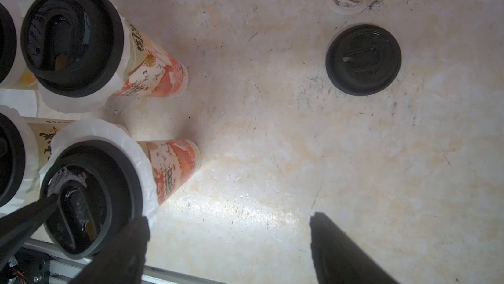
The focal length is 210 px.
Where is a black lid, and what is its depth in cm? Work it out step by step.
Position in the image: (364, 56)
Edge pixels: (352, 26), (374, 93)
Apparent size = sqrt((374 - 352)^2 + (93 - 26)^2) = 71 px
Physical size ≈ 8.9 cm
Distance = focal length * physical size / apparent size = 210 * 8.9 / 71 = 26.3 cm
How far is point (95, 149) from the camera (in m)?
0.16
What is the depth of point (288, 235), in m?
0.30
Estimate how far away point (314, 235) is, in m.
0.09
